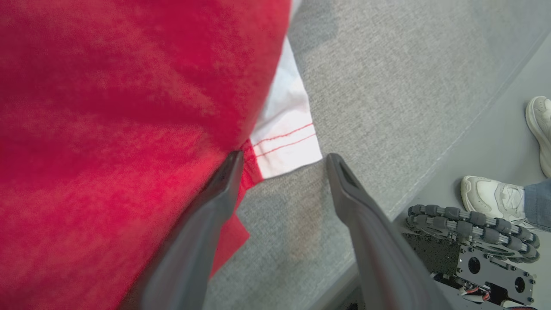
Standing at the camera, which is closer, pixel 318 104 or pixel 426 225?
pixel 318 104

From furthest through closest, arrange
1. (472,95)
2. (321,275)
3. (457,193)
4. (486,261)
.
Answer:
(457,193) → (486,261) → (472,95) → (321,275)

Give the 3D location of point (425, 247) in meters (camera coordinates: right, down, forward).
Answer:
(0.276, 0.183, 0.376)

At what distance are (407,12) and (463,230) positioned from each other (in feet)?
1.21

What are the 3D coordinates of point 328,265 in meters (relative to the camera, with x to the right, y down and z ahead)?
(0.028, 0.062, 0.110)

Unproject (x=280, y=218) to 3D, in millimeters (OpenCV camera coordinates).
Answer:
(3, 35, 105)

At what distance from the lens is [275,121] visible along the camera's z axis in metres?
0.11

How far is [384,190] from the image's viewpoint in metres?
0.12

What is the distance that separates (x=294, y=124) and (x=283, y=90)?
0.69 inches

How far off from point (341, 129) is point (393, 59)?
6.0 centimetres

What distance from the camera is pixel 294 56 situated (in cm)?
10.9

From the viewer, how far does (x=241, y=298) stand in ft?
0.31

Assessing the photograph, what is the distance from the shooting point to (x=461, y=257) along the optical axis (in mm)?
322

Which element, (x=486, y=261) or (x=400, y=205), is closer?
(x=400, y=205)

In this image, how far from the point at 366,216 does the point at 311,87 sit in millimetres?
71

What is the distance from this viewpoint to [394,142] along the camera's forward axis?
124 millimetres

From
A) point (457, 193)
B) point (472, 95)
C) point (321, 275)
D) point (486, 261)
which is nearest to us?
point (321, 275)

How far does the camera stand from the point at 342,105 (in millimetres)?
117

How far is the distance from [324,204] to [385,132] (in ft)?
0.18

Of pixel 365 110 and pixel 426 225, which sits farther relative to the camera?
pixel 426 225

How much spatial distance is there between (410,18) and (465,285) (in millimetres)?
424

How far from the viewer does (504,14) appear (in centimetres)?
17.0

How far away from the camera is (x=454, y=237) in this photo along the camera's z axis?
33.9cm
